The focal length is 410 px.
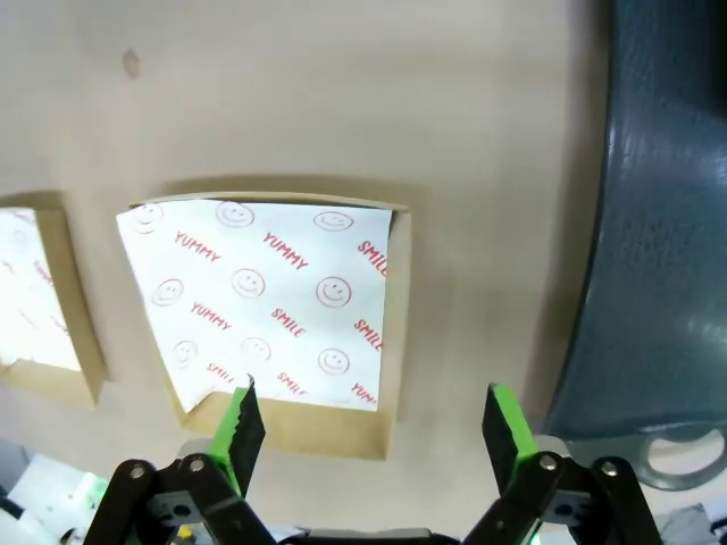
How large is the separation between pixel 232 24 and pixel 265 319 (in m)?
0.154

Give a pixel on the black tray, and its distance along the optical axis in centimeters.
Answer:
(669, 226), 16.8 centimeters

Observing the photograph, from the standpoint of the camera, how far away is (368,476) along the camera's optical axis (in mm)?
266

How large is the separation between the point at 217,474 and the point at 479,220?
153mm

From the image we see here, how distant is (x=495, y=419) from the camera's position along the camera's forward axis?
11.6 cm

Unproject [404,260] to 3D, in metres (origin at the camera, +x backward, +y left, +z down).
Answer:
(-0.187, -0.019, -0.010)

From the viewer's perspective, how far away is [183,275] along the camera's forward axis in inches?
7.51

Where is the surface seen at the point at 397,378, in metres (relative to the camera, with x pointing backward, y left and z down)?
(-0.204, -0.016, 0.049)

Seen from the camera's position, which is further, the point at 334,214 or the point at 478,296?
the point at 478,296

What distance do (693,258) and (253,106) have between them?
0.789 ft

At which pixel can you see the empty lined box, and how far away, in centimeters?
(273,296), 21.2 centimeters

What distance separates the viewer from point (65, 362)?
10.23 inches

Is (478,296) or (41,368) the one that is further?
(41,368)

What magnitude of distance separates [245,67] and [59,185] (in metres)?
0.143

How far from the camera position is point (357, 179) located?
7.26 inches

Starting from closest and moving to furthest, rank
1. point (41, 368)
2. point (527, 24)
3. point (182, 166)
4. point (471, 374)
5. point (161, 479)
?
point (161, 479)
point (527, 24)
point (182, 166)
point (471, 374)
point (41, 368)

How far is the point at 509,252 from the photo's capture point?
19.1 cm

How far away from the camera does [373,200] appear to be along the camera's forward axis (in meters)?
0.187

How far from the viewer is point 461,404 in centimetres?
23.1
